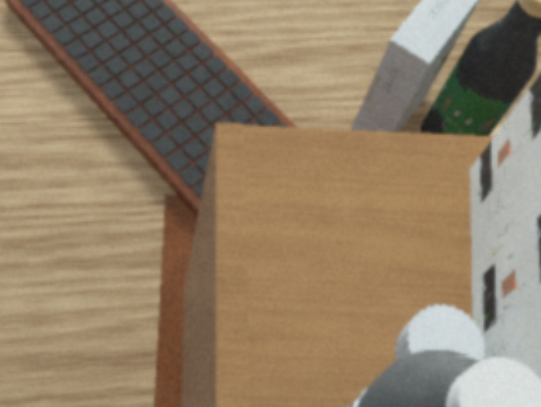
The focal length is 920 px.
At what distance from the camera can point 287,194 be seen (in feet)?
1.720

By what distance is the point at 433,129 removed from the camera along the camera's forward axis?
2.841 feet

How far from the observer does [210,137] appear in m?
0.840

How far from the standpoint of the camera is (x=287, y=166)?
532 mm

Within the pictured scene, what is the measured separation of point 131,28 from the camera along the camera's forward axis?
87.8cm

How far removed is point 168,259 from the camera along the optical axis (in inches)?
31.62

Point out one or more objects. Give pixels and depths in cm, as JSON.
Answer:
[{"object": "box", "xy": [417, 54], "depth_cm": 73.1}, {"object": "keyboard", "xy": [143, 62], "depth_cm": 86.3}]
